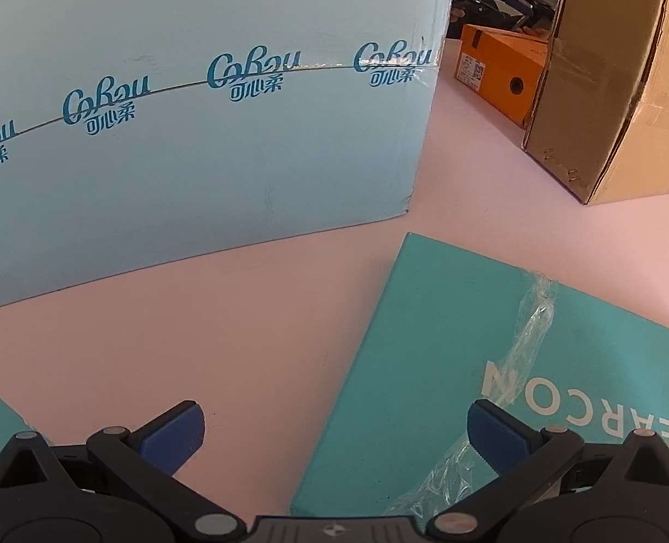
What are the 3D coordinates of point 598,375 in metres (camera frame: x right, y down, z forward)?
(0.160, 0.059, 0.203)

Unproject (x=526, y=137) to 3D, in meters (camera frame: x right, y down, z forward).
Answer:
(0.232, -0.168, 0.441)

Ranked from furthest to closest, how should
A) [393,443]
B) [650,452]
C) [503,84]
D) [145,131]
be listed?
[503,84] → [145,131] → [393,443] → [650,452]

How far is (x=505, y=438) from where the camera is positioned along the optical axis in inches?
4.08

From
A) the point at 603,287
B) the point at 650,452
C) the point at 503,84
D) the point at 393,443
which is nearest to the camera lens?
the point at 650,452

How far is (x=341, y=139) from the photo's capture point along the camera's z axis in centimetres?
26.1

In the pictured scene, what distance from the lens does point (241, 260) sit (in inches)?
11.64

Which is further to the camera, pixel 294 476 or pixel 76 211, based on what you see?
pixel 76 211

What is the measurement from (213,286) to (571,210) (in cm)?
35.4

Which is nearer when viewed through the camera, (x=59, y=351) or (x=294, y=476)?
(x=294, y=476)

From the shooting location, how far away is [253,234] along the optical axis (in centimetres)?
29.7

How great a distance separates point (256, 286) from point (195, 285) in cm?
4.5

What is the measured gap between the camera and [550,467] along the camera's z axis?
0.236 feet

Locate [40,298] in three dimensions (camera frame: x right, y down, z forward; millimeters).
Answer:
(-231, 15, 261)

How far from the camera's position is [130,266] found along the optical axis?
0.276 m

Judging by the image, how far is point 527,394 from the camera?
7.67 inches

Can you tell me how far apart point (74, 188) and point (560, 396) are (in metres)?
0.313

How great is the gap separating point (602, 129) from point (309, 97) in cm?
30.3

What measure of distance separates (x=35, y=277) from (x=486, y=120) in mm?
547

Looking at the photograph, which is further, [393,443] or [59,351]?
[59,351]

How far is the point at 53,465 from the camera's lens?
0.066 m

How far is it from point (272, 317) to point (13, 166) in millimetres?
198

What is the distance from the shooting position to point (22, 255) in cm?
22.8
